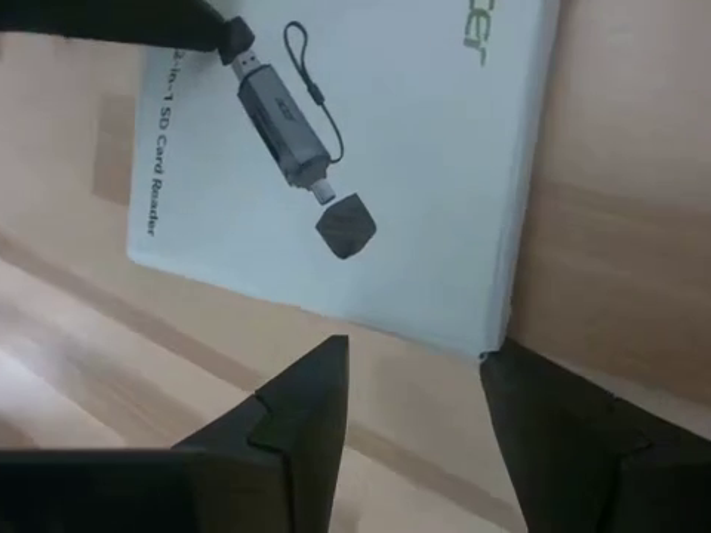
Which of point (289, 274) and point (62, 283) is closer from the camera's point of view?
point (289, 274)

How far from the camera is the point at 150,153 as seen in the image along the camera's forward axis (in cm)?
15.9

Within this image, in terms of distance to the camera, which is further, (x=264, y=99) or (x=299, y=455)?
(x=264, y=99)

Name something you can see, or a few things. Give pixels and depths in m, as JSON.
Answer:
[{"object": "table", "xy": [616, 222], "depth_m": 0.100}]

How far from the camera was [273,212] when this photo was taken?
0.14 meters

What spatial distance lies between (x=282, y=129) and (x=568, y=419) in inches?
4.01

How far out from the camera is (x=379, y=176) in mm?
119

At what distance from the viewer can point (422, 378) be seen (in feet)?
0.41

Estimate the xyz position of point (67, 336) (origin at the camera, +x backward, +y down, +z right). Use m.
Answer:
(-0.212, 0.031, -0.125)

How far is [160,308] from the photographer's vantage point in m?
0.18

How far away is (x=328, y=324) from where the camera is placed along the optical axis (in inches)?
5.55

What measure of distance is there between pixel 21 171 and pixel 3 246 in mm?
41

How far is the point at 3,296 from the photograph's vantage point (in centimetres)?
23.9

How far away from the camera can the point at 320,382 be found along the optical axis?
79 millimetres

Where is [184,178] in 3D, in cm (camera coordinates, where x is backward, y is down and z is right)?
(-15.4, -2.8, -5.4)

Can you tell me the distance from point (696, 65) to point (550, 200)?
3.7 centimetres

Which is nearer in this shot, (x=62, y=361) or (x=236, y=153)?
(x=236, y=153)

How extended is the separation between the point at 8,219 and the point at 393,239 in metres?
0.20
